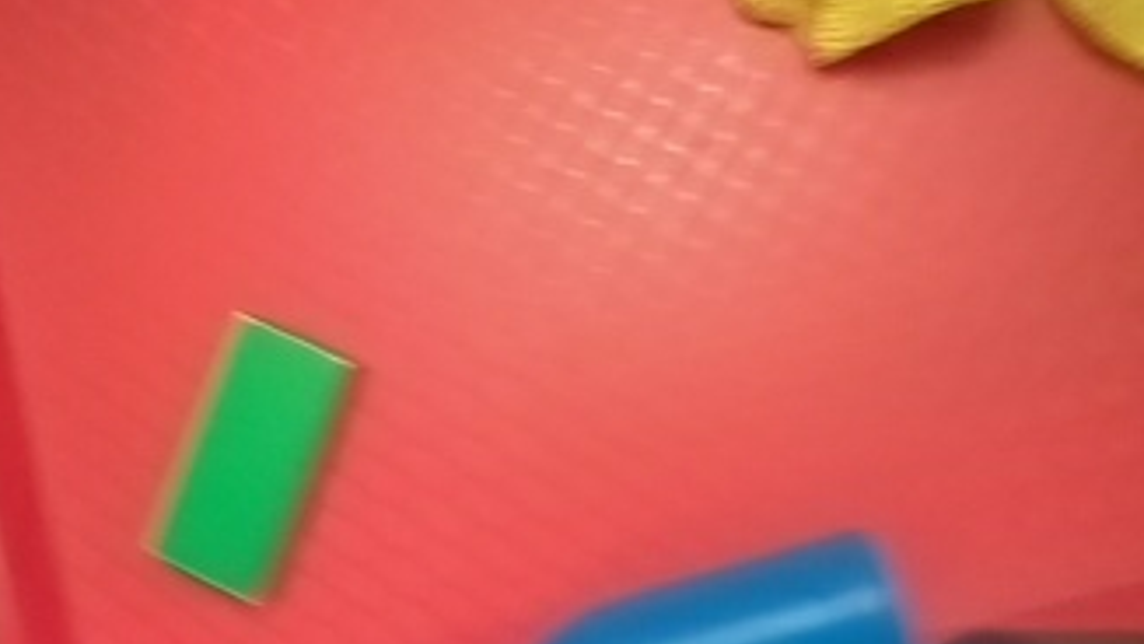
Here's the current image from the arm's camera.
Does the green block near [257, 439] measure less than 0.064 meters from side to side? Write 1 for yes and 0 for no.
1
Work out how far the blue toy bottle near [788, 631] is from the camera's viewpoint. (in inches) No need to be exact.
9 inches
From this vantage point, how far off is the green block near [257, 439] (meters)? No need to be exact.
0.28 meters
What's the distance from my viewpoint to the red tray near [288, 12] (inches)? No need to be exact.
12 inches
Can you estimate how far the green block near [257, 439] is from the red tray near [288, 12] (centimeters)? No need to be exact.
11 centimeters
